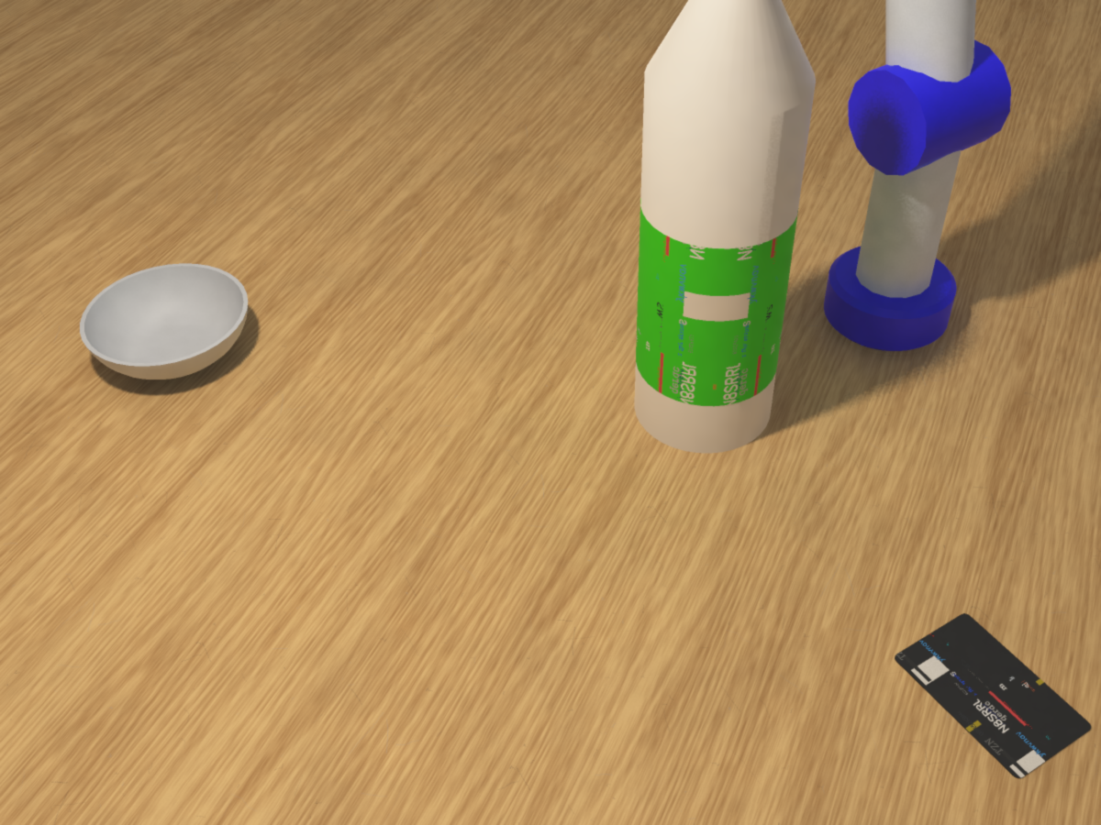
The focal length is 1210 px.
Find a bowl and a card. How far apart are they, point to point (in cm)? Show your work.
Bowl: at (165, 321), depth ≈ 85.7 cm
Card: at (993, 695), depth ≈ 62.0 cm
Offset across the image ≈ 54.1 cm
Depth offset = 85.7 - 62.0 = 23.7 cm
Distance = √(offset across the image² + depth offset²) = √(54.1² + 23.7²) = 59.1 cm
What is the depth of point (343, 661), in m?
0.65
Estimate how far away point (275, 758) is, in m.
0.60
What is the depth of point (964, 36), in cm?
69.6
